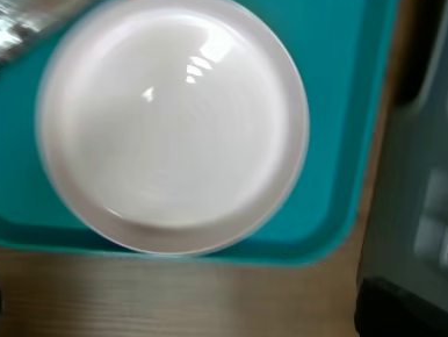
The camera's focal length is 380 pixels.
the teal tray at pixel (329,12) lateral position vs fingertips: 0.107 metres right
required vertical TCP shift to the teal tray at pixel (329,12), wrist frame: 0.047 metres up
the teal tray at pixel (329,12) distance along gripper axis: 0.215 metres
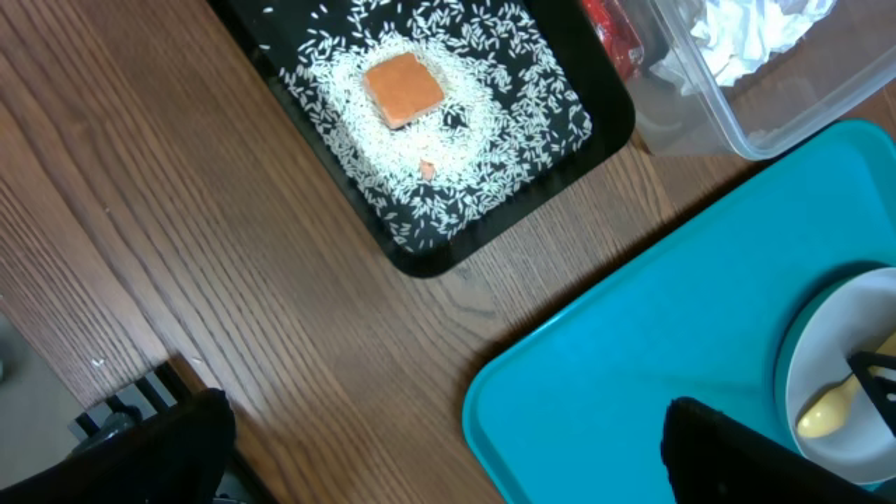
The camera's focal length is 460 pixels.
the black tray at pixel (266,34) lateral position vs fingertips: 0.116 metres left
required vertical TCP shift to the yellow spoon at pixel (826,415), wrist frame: 0.219 metres down
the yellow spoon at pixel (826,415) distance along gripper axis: 0.213 metres
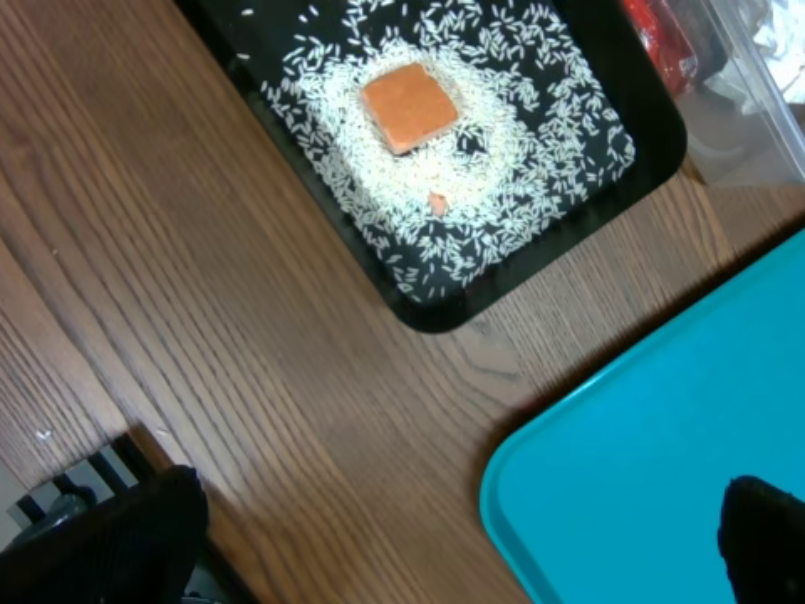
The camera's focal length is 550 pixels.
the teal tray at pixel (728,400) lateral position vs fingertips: 0.175 metres right
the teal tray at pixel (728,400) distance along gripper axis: 0.224 metres
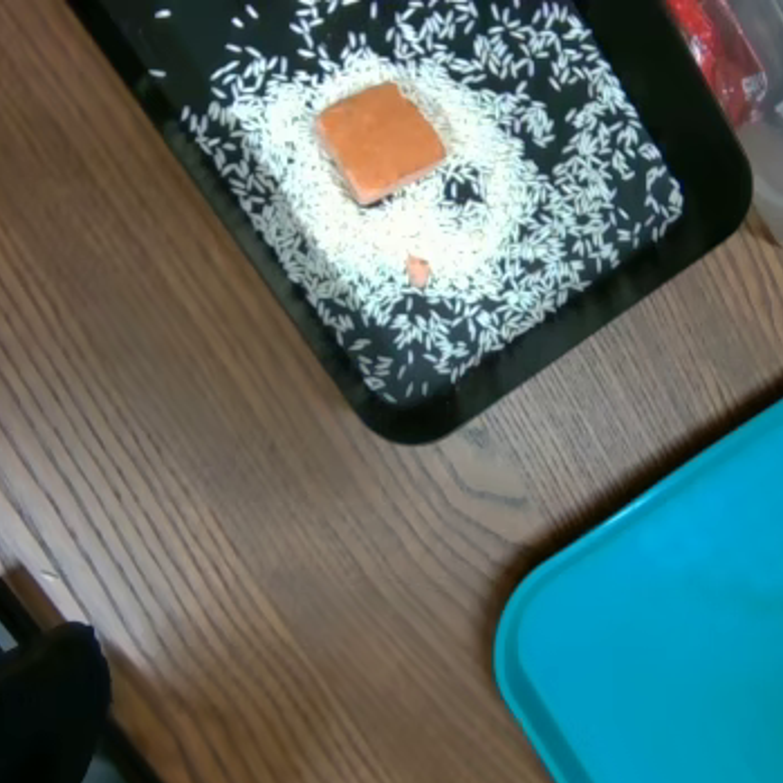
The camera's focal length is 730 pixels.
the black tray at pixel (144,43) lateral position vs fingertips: 0.121 metres left
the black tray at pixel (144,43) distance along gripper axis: 0.246 metres
